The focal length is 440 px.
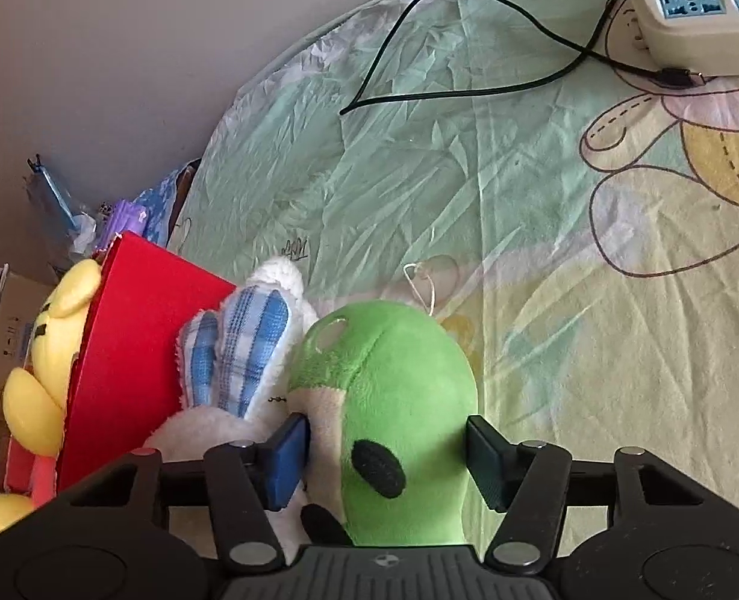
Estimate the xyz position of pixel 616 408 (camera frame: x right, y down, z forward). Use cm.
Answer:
(9.1, 4.0, 14.5)

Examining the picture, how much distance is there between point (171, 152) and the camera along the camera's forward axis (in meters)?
0.76

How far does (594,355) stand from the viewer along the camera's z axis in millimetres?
158

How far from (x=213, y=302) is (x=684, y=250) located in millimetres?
232

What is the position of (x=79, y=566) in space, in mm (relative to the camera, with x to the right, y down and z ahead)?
(-42, 38, 46)

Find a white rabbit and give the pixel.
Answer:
(244, 357)

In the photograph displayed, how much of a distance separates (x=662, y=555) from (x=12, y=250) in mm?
2100

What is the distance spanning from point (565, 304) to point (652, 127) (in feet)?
0.33

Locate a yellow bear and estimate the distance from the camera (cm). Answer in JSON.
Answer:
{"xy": [49, 357], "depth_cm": 17.3}

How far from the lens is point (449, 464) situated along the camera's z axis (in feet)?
0.37

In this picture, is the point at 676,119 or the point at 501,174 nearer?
the point at 676,119

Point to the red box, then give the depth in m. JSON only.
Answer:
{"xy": [142, 357], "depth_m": 0.200}

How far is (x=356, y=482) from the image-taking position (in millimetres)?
109

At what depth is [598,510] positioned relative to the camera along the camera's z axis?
0.12 m

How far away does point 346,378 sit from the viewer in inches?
4.52

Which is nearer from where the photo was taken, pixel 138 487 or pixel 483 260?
pixel 138 487

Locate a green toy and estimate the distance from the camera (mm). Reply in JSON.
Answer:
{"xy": [389, 381], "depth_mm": 114}

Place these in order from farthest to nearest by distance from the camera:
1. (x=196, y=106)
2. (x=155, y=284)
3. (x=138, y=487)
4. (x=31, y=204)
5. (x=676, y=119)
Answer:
1. (x=31, y=204)
2. (x=196, y=106)
3. (x=155, y=284)
4. (x=676, y=119)
5. (x=138, y=487)

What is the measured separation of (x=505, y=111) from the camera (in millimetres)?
237

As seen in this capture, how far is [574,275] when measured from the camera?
0.18m

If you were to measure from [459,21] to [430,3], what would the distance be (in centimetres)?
5.6
